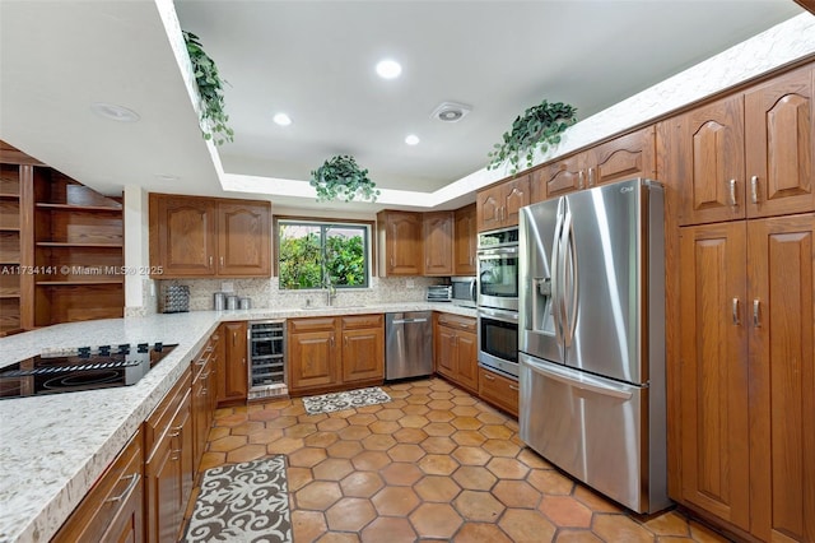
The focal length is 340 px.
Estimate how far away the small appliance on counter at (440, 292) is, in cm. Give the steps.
Endpoints: (426, 293), (452, 293)
True size: about 34.3 cm
Size in pixels = 452 - 426 = 26 px
Depth = focal length * true size / size in pixels = 340 * 34.3 / 26 = 448.5 cm
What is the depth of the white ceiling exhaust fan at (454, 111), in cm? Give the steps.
Endpoints: (433, 111), (470, 111)
True size: about 28.6 cm
Size in pixels = 470 - 433 = 37 px
Depth = focal length * true size / size in pixels = 340 * 28.6 / 37 = 262.8 cm
